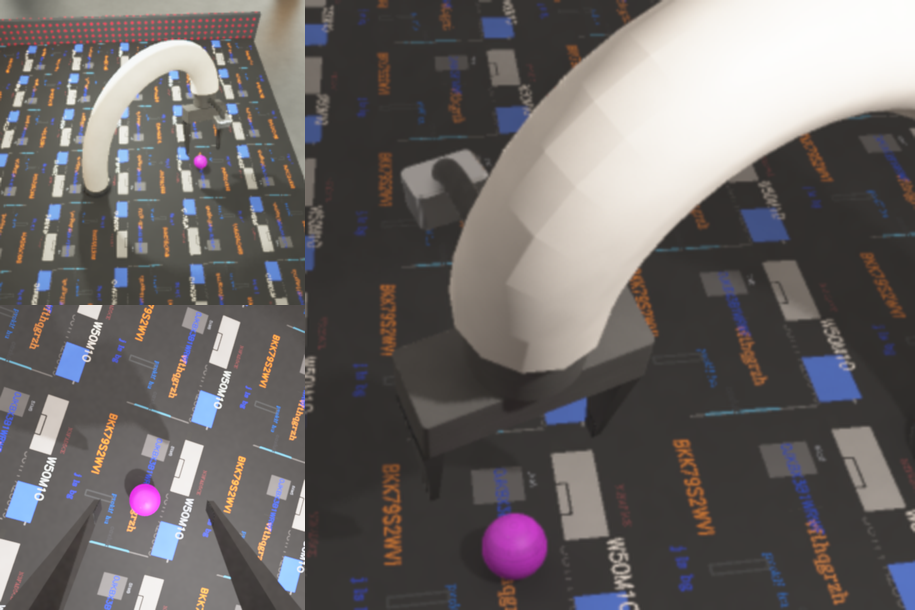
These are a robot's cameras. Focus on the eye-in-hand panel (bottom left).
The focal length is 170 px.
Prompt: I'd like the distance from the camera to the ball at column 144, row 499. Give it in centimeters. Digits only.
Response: 20.0

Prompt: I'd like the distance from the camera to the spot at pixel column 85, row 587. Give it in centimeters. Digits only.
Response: 22.9

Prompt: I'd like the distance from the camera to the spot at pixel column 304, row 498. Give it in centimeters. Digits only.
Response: 26.4

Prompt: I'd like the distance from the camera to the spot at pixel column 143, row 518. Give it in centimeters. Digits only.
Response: 23.9

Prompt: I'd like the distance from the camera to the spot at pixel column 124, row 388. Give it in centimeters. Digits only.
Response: 24.0

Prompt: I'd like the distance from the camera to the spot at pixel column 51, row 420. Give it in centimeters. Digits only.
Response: 22.9

